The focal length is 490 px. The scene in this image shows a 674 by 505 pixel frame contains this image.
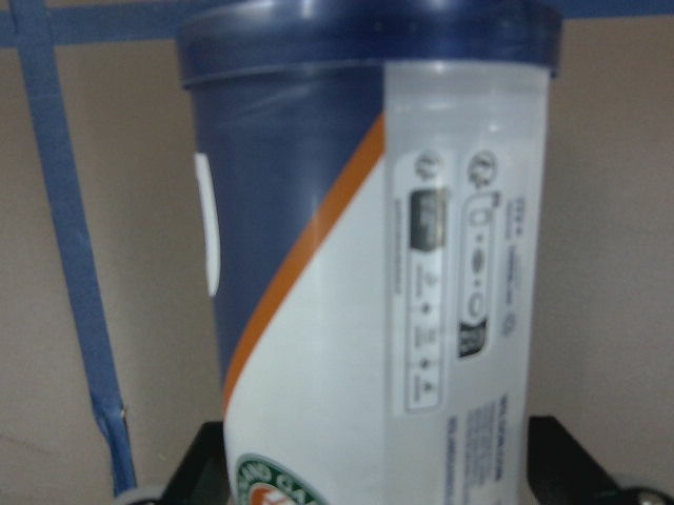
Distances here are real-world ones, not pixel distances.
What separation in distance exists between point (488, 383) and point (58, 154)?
0.136 metres

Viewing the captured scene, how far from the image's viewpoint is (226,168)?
0.282 ft

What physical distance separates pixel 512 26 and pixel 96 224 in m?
0.128

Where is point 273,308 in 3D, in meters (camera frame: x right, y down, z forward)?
(-0.012, 0.010, 0.087)

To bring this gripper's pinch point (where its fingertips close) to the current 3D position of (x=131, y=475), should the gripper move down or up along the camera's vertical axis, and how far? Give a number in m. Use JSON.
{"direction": "down", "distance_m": 0.021}

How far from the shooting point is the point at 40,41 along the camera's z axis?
0.139 m

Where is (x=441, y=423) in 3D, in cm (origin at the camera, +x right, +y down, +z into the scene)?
(1.9, 3.1, 8.8)

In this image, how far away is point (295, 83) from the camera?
7.5cm

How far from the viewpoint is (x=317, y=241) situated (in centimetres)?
8.0

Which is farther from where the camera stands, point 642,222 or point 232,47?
point 642,222

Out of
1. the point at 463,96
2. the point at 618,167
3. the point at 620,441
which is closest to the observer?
the point at 463,96

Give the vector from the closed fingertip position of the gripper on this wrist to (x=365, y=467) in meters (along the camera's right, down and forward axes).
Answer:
(-0.007, -0.019, -0.071)

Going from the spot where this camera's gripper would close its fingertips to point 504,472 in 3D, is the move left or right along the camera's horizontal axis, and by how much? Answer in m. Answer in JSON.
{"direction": "right", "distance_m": 0.022}

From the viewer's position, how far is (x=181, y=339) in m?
0.162

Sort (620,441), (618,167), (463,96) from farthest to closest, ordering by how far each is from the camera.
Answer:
(620,441), (618,167), (463,96)

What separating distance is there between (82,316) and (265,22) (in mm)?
125

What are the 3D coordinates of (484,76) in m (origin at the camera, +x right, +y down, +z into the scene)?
(0.023, -0.028, 0.077)

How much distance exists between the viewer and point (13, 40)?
0.456 ft

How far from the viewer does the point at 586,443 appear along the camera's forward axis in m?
0.177

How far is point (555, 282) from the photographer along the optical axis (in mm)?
162

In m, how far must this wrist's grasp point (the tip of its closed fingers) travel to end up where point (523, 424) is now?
0.053

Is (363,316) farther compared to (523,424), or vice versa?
(523,424)

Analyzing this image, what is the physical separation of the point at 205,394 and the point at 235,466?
6.7 cm

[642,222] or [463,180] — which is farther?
[642,222]

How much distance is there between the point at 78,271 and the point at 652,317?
19.0 cm

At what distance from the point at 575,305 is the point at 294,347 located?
0.116 metres

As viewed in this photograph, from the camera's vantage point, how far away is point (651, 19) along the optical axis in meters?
0.144
